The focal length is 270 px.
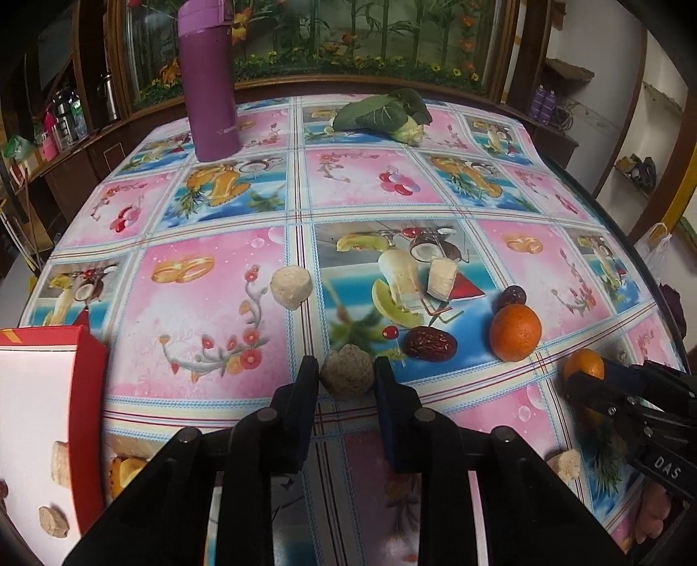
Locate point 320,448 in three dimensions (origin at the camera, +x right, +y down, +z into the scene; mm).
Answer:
(-11, 71, 108)

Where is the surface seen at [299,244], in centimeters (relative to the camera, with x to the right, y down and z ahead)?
(-3.3, -3.5, 18.5)

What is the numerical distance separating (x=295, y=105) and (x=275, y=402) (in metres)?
0.438

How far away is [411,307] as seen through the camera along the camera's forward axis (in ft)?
0.519

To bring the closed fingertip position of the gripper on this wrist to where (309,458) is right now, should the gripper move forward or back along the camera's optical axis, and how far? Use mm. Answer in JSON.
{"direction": "back", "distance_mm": 26}

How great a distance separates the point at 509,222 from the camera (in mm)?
224

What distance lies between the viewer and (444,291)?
5.75 inches

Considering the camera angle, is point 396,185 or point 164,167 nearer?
point 396,185

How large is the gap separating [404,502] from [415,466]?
0.168 feet

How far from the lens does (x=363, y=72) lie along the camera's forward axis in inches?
33.80

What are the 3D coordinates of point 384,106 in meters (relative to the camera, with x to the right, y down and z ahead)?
(0.051, -0.254, 0.296)

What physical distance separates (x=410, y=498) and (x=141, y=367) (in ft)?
0.529

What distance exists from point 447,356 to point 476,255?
9.9cm

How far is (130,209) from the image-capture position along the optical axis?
21.3 centimetres

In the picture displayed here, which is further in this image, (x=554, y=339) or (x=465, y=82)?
(x=465, y=82)

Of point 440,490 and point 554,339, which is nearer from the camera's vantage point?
point 440,490

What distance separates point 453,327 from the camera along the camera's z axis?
0.151m

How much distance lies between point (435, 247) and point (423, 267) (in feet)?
0.083

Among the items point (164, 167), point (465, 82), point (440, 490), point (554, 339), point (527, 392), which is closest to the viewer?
point (440, 490)

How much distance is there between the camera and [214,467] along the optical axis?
6.4 centimetres

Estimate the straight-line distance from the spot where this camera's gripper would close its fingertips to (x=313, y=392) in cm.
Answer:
3.3

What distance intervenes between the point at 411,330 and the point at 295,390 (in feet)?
0.227

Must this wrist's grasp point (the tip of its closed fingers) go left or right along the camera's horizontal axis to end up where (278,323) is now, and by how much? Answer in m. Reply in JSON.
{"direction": "left", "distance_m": 0.038}

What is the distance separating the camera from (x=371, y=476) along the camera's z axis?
0.331 feet

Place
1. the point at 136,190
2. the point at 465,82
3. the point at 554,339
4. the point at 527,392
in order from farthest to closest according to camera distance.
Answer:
the point at 465,82 > the point at 136,190 > the point at 554,339 > the point at 527,392

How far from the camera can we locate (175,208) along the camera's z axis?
0.211m

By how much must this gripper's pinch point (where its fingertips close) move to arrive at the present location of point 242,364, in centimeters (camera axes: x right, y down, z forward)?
(-5.4, 0.2, 0.0)
